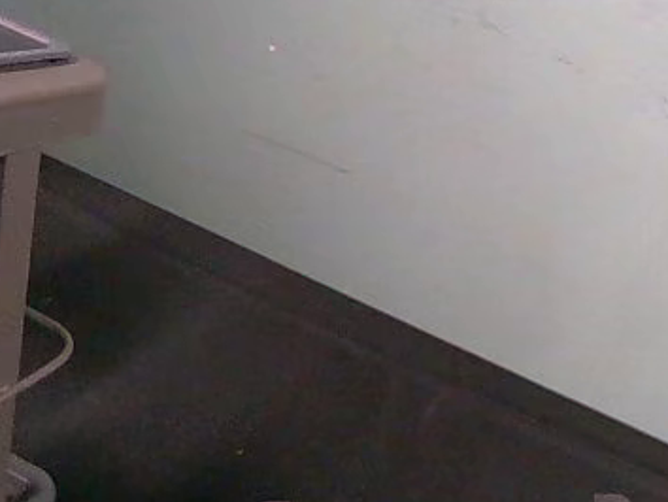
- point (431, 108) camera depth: 0.685 m.
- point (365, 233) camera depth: 0.758 m.
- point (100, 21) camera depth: 0.790 m.
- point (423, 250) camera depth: 0.740 m.
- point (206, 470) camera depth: 0.304 m.
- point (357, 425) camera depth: 0.347 m.
